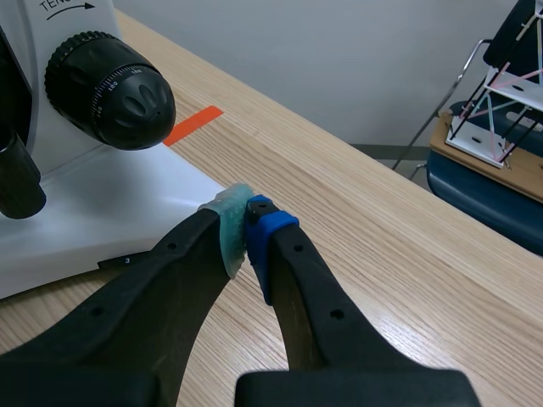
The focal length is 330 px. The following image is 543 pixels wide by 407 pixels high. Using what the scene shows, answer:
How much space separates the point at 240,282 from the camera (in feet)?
0.85

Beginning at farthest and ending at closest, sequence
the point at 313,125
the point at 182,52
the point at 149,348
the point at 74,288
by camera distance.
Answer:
the point at 182,52, the point at 313,125, the point at 74,288, the point at 149,348

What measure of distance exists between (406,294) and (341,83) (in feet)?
3.37

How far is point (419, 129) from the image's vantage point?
1.25 m

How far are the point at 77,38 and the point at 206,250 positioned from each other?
0.15 metres

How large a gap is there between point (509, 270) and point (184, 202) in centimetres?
29.4

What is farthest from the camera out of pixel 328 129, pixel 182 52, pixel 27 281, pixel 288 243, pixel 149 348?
pixel 328 129

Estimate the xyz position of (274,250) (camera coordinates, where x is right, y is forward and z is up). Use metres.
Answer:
(-0.001, 0.098, -0.014)

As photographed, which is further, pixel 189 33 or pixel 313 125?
pixel 189 33

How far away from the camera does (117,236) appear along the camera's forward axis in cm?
21.9

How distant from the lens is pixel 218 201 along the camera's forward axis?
0.386ft

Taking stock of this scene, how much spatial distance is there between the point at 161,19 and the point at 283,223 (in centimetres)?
112.4

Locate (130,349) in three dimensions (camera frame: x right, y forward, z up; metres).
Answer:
(-0.029, 0.065, -0.029)

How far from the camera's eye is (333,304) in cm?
7.0

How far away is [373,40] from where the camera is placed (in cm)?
103.9

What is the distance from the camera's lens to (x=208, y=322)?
23.6cm

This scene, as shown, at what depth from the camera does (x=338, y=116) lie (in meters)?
1.27

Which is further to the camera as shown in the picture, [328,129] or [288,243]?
[328,129]

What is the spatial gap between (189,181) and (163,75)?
23.3 cm

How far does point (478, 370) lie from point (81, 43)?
33.4 centimetres

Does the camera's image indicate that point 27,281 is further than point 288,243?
Yes

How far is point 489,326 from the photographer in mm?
265

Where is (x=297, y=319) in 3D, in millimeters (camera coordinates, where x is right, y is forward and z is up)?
(5, 76, -27)
